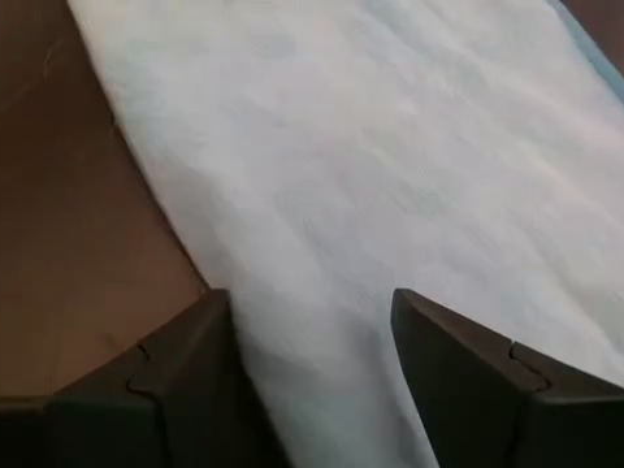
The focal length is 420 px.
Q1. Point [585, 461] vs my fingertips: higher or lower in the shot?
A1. Lower.

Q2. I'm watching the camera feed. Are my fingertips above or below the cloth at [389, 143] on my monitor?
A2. Below.

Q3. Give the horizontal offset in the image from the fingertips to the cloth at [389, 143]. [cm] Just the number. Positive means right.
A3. 2.8

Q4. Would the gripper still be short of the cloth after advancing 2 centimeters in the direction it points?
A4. Yes.

